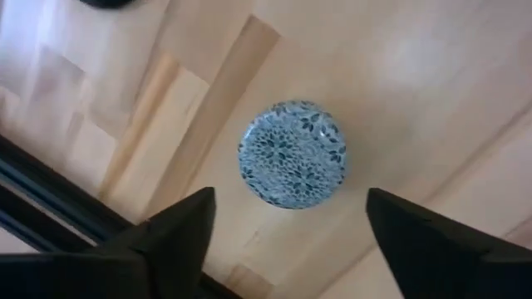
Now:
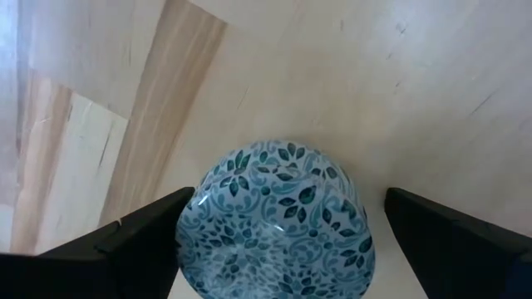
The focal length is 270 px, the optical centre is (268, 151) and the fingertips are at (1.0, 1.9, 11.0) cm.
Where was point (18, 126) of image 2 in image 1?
[140, 84]
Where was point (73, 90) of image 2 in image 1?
[180, 64]
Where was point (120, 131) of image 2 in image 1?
[204, 92]
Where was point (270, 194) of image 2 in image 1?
[296, 115]
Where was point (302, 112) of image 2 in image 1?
[316, 86]
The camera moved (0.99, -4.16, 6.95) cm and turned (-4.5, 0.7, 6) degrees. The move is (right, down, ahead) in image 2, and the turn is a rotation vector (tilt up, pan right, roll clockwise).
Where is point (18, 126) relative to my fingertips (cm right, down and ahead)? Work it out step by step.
In image 1: (140, 84)
Lens distortion: small
Without the rotation = (140, 84) rotated by (4.5, -0.7, -6) degrees = (126, 75)
Shift in x = 126 - 18 = 108 px
Pixels from centre = 126 - 268 = -142 px
Depth = (focal length · move right - pixels from centre · move ahead) / shift = (270 · 0.99 - (-142) · 6.95) / 108 = (267.3 - (-986.9)) / 108 = 1254.2 / 108 = 11.6 cm
Right of the camera ≈ -10.9 cm
Down from the camera ≈ -1.1 cm
Offset = (right, down, depth) - fingertips = (-10.9, -1.1, 11.6) - (1.0, 1.9, 11.0) = (-11.9, -3.0, 0.6) cm
If I closed now, would that point be between the fingertips? no
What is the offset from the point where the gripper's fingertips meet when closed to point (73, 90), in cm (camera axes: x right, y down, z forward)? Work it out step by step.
In image 1: (180, 64)
Lens distortion: small
Without the rotation = (180, 64) rotated by (4.5, -0.7, -6) degrees = (164, 50)
Shift in x = 164 - 73 = 91 px
Pixels from centre = 164 - 268 = -104 px
Depth = (focal length · move right - pixels from centre · move ahead) / shift = (270 · 0.99 - (-104) · 6.95) / 91 = (267.3 - (-722.8)) / 91 = 990.1 / 91 = 10.9 cm
Right of the camera = (x - centre x) · depth / focal length = (73 - 268) · 10.9 / 270 = -7.9 cm
Down from the camera = (y - centre y) · depth / focal length = (90 - 151) · 10.9 / 270 = -2.5 cm
Offset = (right, down, depth) - fingertips = (-7.9, -2.5, 10.9) - (1.0, 1.9, 11.0) = (-8.9, -4.4, -0.1) cm
If I closed now, would that point be between the fingertips? no
